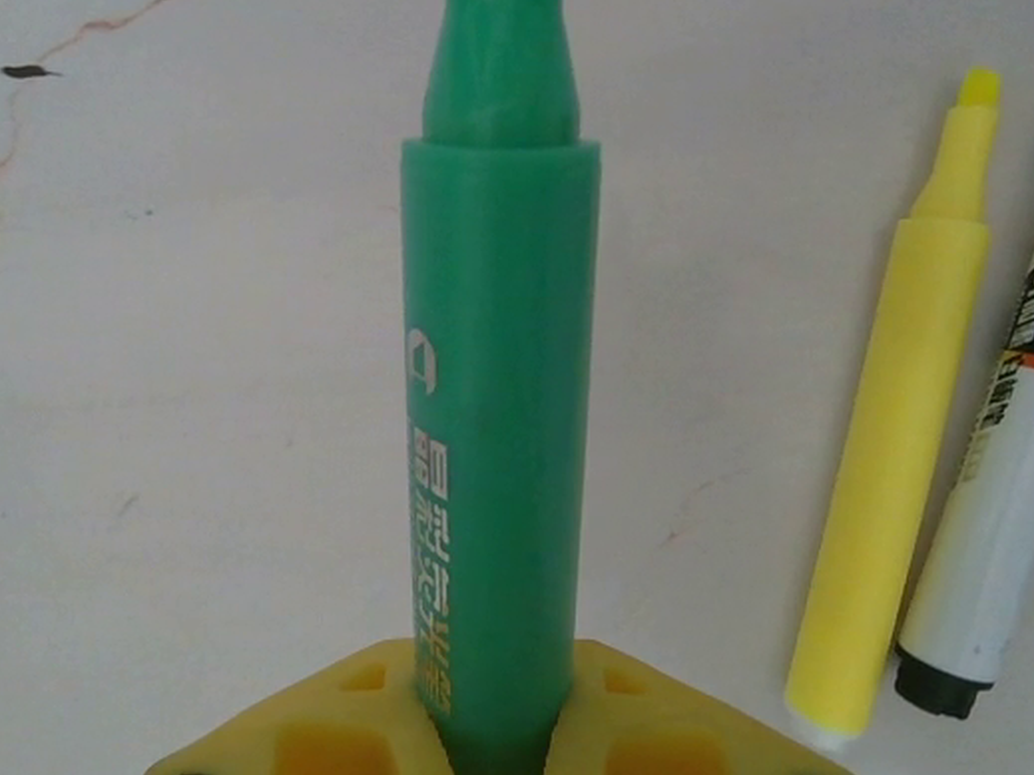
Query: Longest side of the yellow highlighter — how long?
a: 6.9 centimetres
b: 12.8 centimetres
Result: b
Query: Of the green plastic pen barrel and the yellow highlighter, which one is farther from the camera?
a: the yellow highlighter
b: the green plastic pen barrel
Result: a
